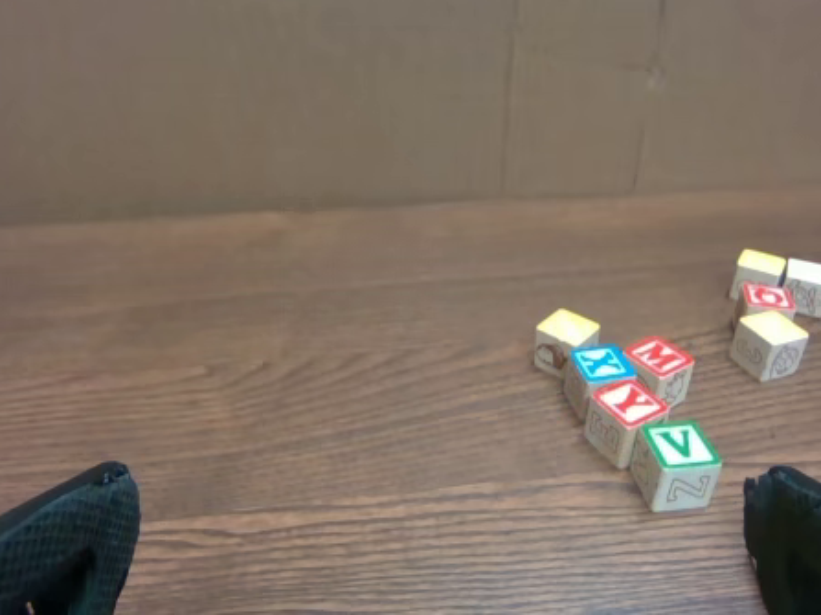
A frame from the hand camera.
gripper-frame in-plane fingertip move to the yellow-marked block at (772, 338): 0.20 m right, 0.12 m down
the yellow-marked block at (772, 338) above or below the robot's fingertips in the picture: above
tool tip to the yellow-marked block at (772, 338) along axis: 0.24 m
